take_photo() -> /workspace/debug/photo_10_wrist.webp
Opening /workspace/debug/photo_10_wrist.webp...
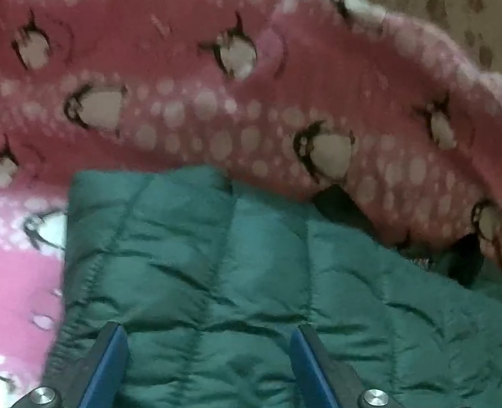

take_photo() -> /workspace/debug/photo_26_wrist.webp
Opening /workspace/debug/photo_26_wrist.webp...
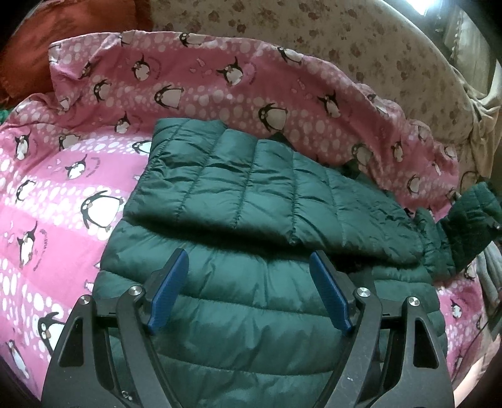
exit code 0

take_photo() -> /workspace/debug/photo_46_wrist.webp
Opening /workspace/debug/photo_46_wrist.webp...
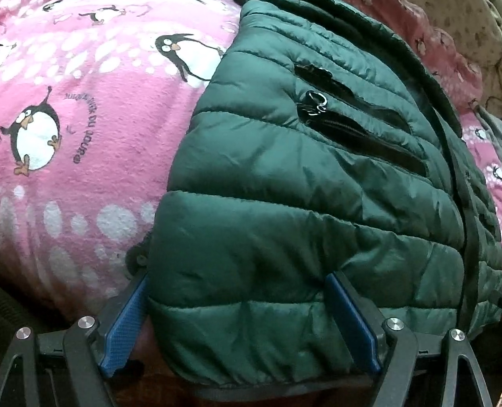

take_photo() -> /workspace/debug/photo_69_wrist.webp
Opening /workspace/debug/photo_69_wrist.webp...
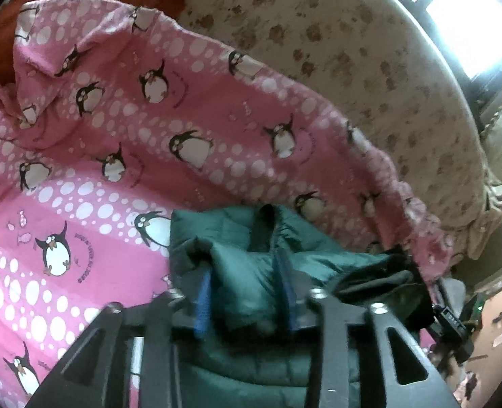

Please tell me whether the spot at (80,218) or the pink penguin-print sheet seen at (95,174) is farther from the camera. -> pink penguin-print sheet seen at (95,174)
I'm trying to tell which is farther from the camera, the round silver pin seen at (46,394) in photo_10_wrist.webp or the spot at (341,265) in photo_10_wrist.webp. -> spot at (341,265) in photo_10_wrist.webp
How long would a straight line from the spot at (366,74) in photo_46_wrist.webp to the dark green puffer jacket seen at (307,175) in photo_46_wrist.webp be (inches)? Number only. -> 6.1
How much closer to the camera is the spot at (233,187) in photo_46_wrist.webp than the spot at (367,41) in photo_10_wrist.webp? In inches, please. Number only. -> 5.7
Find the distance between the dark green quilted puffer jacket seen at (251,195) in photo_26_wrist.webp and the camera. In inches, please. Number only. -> 6.7
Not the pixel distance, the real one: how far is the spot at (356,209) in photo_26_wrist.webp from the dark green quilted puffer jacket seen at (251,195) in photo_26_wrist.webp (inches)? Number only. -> 5.1
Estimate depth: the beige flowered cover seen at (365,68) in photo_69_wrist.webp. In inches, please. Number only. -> 9.5
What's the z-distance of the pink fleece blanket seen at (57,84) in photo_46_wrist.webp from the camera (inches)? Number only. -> 4.0
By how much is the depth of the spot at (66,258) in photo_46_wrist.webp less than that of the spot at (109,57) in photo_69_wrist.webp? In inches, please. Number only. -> 2.9
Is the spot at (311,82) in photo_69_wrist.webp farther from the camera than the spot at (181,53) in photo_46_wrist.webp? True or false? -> true
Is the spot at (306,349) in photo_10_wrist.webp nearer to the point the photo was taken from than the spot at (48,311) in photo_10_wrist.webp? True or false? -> true
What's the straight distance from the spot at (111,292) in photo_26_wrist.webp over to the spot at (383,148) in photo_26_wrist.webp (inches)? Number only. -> 18.4
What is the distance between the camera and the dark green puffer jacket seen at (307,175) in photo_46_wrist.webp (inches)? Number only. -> 4.2
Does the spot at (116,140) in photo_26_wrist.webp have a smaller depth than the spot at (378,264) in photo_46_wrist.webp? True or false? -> false
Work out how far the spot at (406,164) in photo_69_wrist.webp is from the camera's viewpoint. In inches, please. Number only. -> 12.3
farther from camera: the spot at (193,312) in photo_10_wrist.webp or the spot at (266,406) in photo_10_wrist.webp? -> spot at (193,312) in photo_10_wrist.webp
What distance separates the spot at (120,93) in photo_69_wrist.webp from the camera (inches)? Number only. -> 7.9
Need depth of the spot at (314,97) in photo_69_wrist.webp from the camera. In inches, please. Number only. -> 9.7
